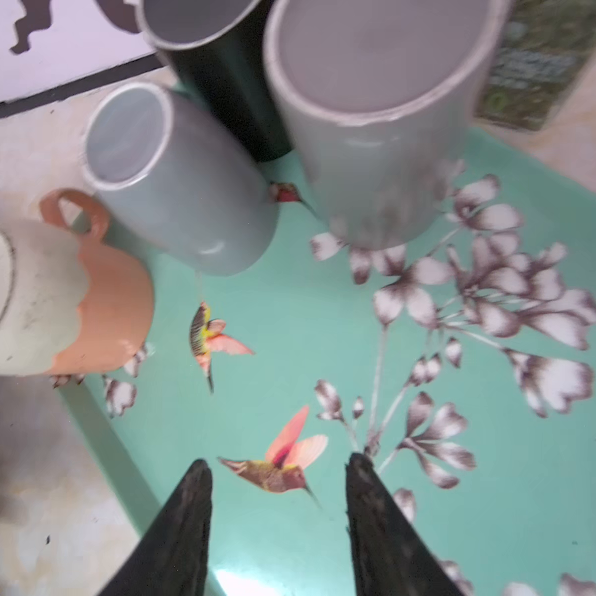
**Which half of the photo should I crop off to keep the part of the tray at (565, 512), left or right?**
left

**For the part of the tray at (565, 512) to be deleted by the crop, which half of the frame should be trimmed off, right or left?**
right

